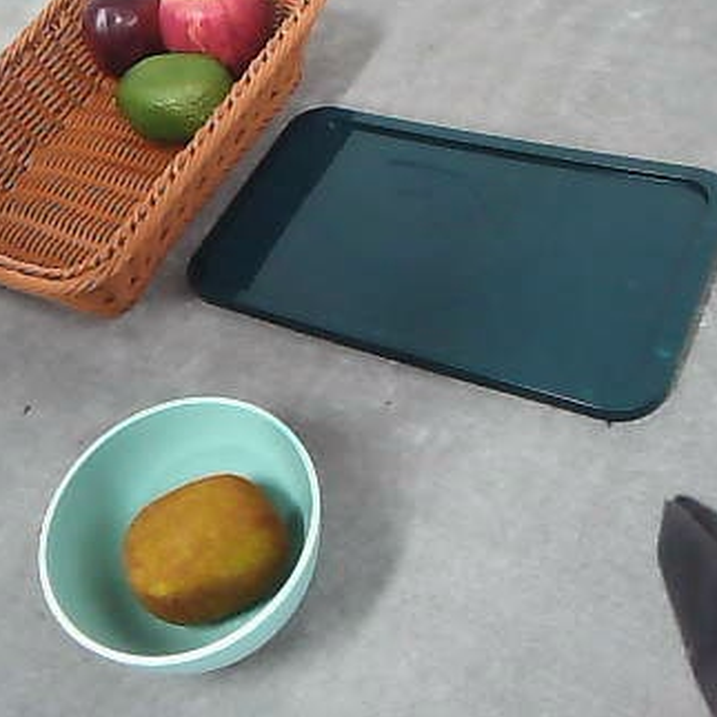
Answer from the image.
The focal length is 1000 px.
To line up with the dark teal rectangular tray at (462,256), the gripper must shift right.
The dark teal rectangular tray sits 538 millimeters from the camera.
